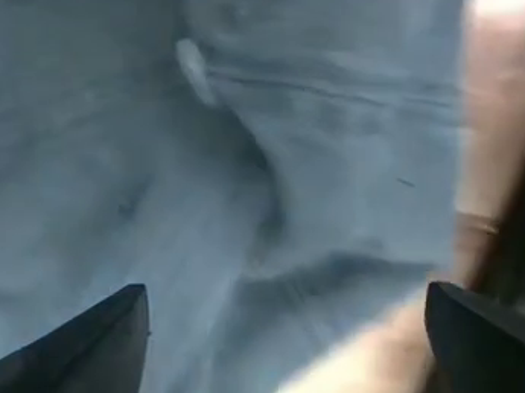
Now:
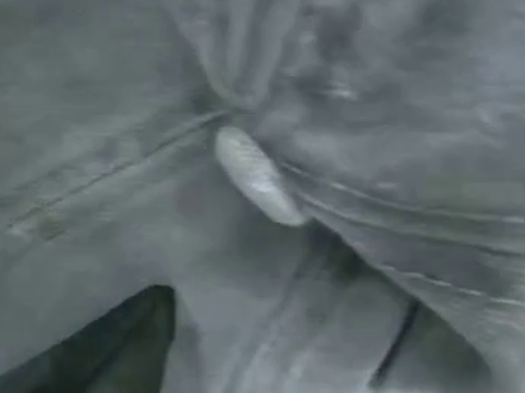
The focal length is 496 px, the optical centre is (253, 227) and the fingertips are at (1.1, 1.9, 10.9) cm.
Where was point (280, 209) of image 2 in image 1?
[202, 88]
